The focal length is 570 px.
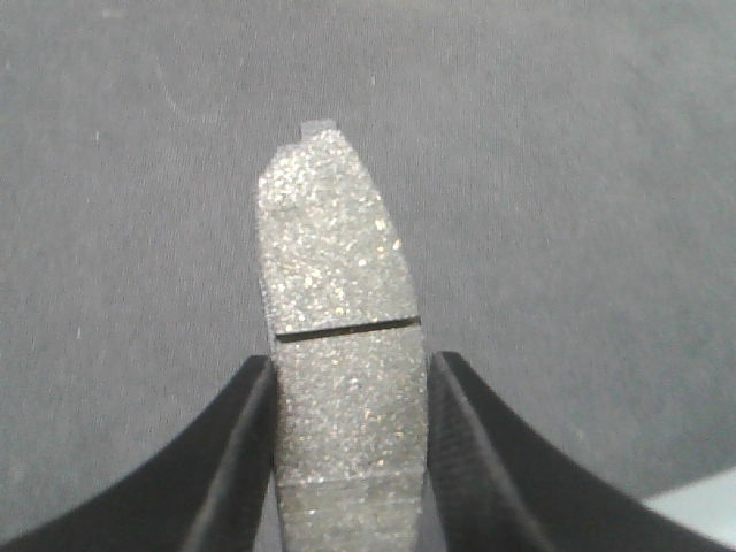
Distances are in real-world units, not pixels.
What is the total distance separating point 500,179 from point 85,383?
266 millimetres

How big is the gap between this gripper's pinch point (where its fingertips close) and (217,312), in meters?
0.16

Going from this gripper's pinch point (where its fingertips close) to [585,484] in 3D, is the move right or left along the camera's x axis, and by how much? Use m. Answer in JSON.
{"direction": "right", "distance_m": 0.029}

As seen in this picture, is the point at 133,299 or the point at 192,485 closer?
the point at 192,485

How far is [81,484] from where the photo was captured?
0.806ft

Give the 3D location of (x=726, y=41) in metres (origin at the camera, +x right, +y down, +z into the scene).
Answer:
(0.305, -0.172, 0.465)

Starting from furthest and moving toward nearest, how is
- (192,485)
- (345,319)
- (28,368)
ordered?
(28,368) → (345,319) → (192,485)

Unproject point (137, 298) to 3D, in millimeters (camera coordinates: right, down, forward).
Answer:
(-103, 22, 270)

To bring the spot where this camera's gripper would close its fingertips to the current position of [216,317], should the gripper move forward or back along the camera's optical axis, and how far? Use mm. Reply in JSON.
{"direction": "forward", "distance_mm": 147}

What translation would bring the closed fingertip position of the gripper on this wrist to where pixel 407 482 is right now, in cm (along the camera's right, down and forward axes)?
(1.1, 2.0, 0.2)

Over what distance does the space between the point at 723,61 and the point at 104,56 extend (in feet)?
1.50

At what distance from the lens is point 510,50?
1.355 feet

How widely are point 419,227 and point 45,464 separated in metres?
0.23

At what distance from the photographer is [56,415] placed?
0.25 metres

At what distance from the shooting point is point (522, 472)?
0.251 feet

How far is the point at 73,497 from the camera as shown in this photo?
0.24 metres

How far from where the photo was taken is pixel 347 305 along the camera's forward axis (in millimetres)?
117

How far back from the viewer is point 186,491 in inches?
2.75

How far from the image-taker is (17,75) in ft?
1.00

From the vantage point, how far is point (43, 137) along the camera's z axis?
0.29 metres

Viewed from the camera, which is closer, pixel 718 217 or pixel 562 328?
pixel 562 328

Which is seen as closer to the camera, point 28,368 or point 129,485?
point 129,485

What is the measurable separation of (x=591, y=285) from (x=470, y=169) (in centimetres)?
10.4

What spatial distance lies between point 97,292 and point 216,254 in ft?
0.19

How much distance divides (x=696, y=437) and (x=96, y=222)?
0.34m

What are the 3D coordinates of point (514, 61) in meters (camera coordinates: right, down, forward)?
(0.116, -0.137, 0.410)

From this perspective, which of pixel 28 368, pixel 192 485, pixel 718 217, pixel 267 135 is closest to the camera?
pixel 192 485
